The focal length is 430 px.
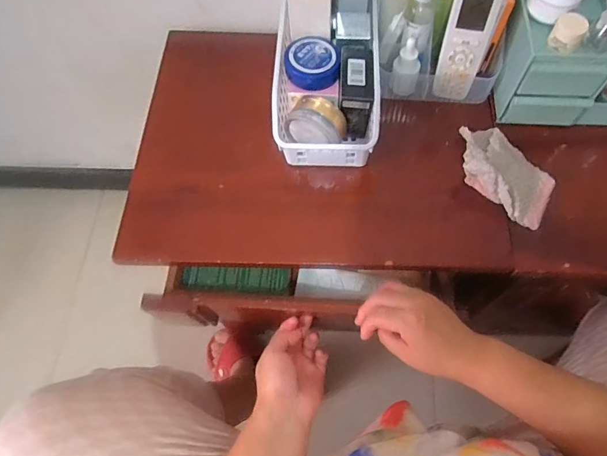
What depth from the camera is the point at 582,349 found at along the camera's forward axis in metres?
0.509

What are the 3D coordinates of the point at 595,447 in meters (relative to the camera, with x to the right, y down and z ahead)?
(0.255, 0.191, 0.344)

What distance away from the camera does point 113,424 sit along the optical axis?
46.2 cm

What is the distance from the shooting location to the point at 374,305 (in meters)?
0.445

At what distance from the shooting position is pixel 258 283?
568mm

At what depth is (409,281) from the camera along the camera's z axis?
0.566 metres

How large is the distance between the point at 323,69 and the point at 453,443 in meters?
0.433

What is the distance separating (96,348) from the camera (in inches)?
37.54

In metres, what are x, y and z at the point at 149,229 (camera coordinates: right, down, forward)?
(-0.179, 0.002, 0.528)

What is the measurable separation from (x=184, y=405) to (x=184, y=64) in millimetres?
450

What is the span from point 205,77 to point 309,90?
0.168 m

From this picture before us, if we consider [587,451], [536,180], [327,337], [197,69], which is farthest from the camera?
[327,337]

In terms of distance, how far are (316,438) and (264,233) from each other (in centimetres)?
50.9

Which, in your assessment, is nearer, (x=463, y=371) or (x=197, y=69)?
(x=463, y=371)

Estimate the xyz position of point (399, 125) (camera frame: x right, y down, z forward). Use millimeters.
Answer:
(164, -173, 715)

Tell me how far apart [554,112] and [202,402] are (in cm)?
60.9

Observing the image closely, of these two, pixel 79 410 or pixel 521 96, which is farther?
pixel 521 96

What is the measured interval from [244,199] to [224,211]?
2.8cm

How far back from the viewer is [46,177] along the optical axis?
1.078 meters

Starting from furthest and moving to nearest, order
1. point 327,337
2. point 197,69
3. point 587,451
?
point 327,337 → point 197,69 → point 587,451

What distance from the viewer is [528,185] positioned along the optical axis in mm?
492

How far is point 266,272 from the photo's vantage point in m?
0.569

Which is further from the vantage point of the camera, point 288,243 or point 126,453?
point 288,243
